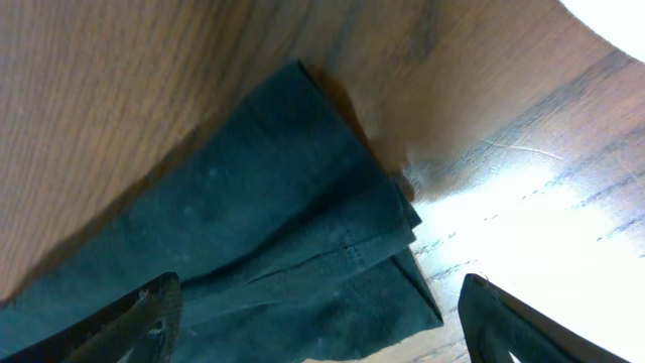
Prompt: how should u move the fingers to reach the grey garment located at (278, 221) (side, height, depth)
Response: 17 millimeters left, 0 millimeters up, 43 millimeters forward

